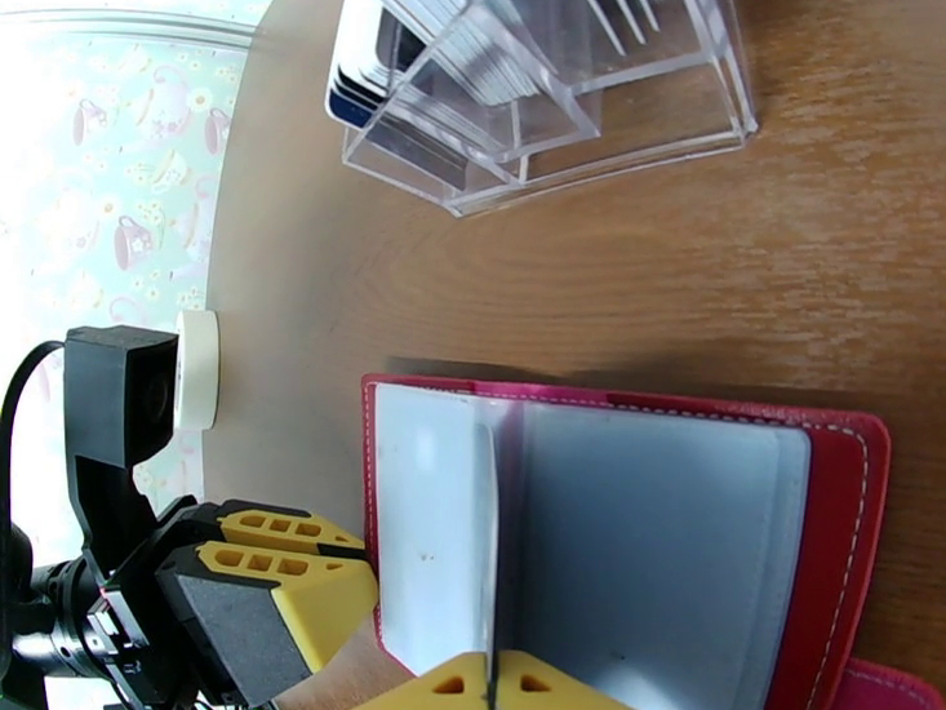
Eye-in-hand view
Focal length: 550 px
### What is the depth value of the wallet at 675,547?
roughly 9.0 cm

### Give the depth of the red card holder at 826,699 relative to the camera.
roughly 7.0 cm

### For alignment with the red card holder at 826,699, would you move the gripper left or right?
right

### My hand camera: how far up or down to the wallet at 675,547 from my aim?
1.8 cm up

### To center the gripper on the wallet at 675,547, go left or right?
right

